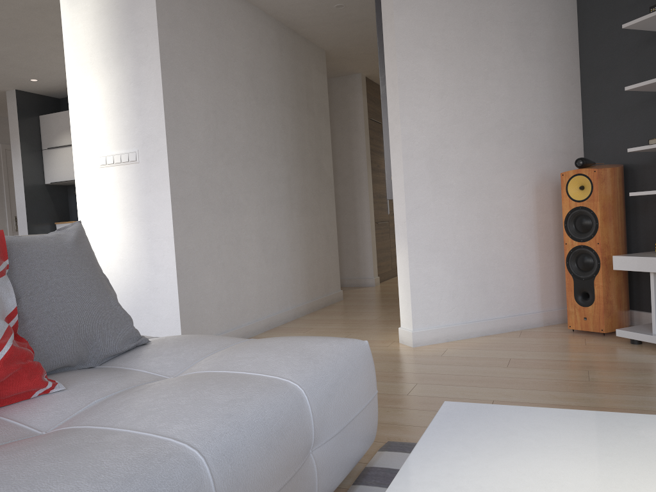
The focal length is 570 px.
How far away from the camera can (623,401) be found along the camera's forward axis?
227 cm

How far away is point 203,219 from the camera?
12.0ft

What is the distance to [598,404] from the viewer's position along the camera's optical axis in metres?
2.26

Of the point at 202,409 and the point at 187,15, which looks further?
the point at 187,15

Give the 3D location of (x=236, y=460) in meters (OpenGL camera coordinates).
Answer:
(-0.18, -0.41, -1.09)

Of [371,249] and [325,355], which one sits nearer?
[325,355]

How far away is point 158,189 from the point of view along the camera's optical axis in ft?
11.2

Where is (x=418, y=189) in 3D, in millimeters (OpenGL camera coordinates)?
(549, 342, -3467)

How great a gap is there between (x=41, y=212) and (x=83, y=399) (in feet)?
19.6

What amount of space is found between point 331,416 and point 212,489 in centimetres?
53

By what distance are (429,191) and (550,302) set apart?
1199 mm

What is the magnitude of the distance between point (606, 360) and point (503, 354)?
1.68ft

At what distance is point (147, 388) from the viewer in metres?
1.33

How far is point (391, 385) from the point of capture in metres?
2.70

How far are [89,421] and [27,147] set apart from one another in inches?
245

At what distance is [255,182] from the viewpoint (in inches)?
169

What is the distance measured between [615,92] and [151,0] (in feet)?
9.68

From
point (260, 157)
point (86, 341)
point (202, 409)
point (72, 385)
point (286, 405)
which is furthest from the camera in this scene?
point (260, 157)

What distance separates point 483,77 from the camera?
3630 millimetres

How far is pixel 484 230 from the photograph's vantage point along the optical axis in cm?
365

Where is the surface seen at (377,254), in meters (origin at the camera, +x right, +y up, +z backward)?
(0.59, -0.10, -6.86)

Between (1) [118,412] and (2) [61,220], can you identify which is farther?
(2) [61,220]

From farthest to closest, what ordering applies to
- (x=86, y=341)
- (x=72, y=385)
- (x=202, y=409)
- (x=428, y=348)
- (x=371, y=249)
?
1. (x=371, y=249)
2. (x=428, y=348)
3. (x=86, y=341)
4. (x=72, y=385)
5. (x=202, y=409)
